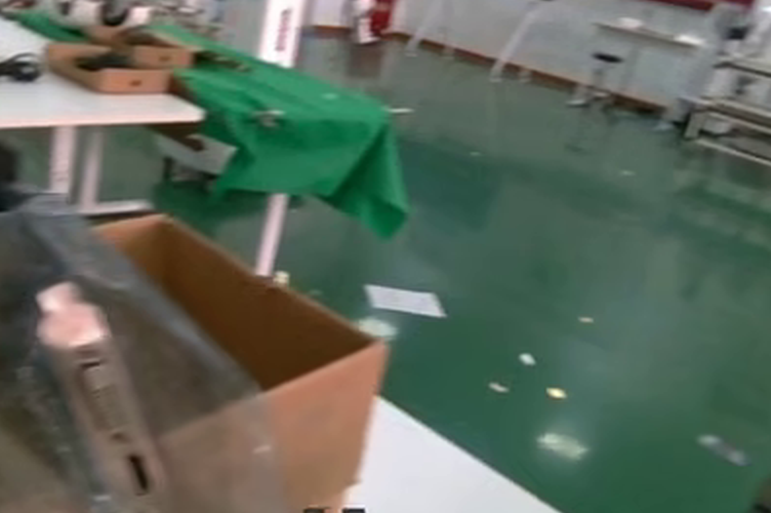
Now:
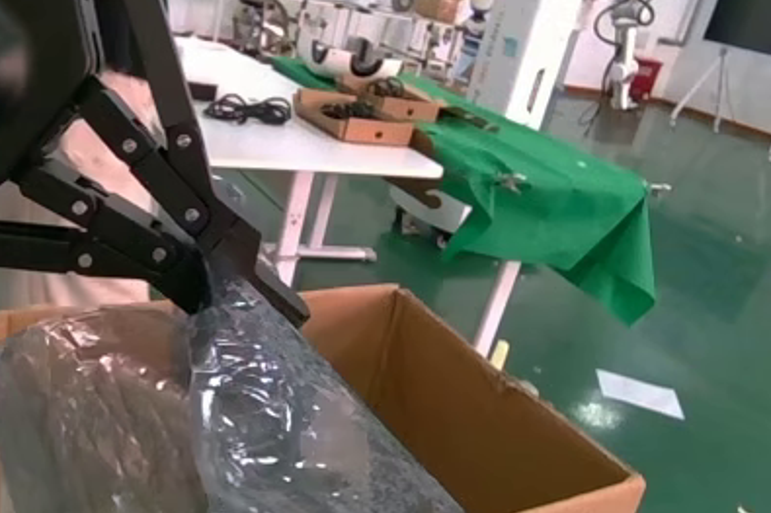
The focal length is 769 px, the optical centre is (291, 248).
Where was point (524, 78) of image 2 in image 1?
[271, 20]
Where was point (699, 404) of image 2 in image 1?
[455, 302]
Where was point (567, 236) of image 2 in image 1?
[323, 164]
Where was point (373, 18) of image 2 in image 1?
out of view
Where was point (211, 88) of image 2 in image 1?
out of view
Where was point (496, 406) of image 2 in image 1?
[260, 305]
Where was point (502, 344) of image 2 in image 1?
[281, 274]
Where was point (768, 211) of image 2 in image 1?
[496, 127]
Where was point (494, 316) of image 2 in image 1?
[269, 248]
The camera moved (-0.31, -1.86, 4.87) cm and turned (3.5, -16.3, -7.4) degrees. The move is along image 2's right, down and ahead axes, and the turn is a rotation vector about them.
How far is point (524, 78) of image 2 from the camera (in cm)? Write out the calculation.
In image 1: (271, 20)
Lens distortion: small
With the camera's turn undone = (271, 20) rotated by (-3.5, 16.3, 7.4) degrees = (520, 76)
Parallax in x = 520 - 524 = -4 px, too small to triangulate
Estimated depth ≈ 302.7 cm
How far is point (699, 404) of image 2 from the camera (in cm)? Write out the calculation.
In image 1: (455, 302)
Lens distortion: small
With the camera's turn undone = (455, 302) rotated by (-3.5, 16.3, 7.4) degrees = (694, 397)
Parallax in y = 397 - 404 = -7 px, too small to triangulate
Estimated depth ≈ 239.4 cm
